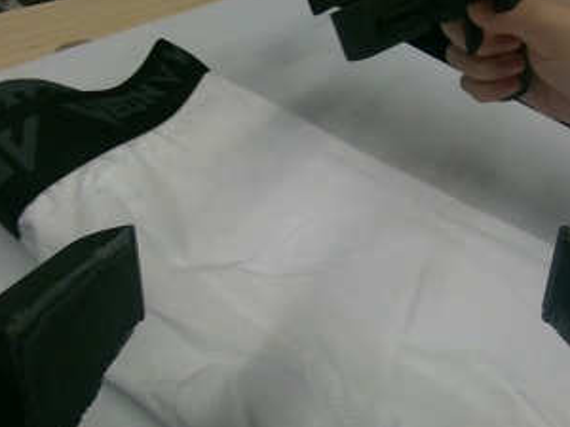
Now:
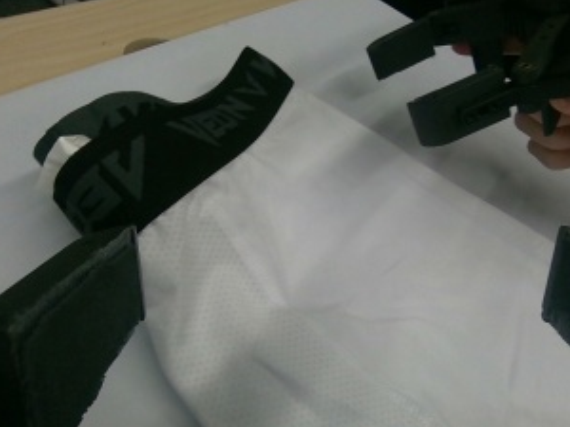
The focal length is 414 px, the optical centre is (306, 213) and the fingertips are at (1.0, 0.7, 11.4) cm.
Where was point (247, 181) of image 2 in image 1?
[151, 156]
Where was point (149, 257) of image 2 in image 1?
[42, 221]
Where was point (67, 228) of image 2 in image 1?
out of view
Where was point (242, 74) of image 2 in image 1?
[156, 64]
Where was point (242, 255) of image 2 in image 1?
[140, 220]
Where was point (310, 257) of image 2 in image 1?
[214, 221]
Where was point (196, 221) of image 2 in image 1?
[92, 190]
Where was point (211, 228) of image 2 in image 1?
[108, 197]
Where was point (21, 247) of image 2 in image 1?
out of view
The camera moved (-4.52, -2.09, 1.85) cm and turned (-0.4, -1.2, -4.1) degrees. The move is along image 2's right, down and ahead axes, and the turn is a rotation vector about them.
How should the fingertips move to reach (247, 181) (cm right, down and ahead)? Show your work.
Same point in image 1: (151, 156)
Lens distortion: small
Corrected for the turn = (151, 156) rotated by (0.4, 1.2, 4.1) degrees = (165, 143)
Disparity in x = 165 - 247 = -82 px
Pixels from centre = 165 - 306 = -141 px
Depth = (focal length * move right - pixels from centre * move ahead) / disparity = (414 * (-4.52) - (-141) * 1.85) / (-82) = (-1871.28 - (-260.85)) / (-82) = -1610.43 / (-82) = 19.6 cm
Right of the camera = (x - centre x) * depth / focal length = (247 - 306) * 19.6 / 414 = -2.8 cm
Down from the camera = (y - centre y) * depth / focal length = (181 - 213) * 19.6 / 414 = -1.5 cm
From the fingertips = (right, down, depth) - fingertips = (-2.8, -1.5, 19.6) - (1.0, 0.7, 11.4) = (-3.8, -2.2, 8.2) cm
Between the fingers? no
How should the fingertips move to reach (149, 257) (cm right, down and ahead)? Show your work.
Same point in image 1: (42, 221)
Lens distortion: small
Corrected for the turn = (42, 221) rotated by (0.4, 1.2, 4.1) degrees = (54, 200)
Disparity in x = 54 - 149 = -95 px
Pixels from centre = 54 - 306 = -252 px
Depth = (focal length * move right - pixels from centre * move ahead) / disparity = (414 * (-4.52) - (-252) * 1.85) / (-95) = (-1871.28 - (-466.2)) / (-95) = -1405.08 / (-95) = 14.8 cm
Right of the camera = (x - centre x) * depth / focal length = (149 - 306) * 14.8 / 414 = -5.6 cm
Down from the camera = (y - centre y) * depth / focal length = (257 - 213) * 14.8 / 414 = 1.6 cm
From the fingertips = (right, down, depth) - fingertips = (-5.6, 1.6, 14.8) - (1.0, 0.7, 11.4) = (-6.6, 0.9, 3.4) cm
Between the fingers? no
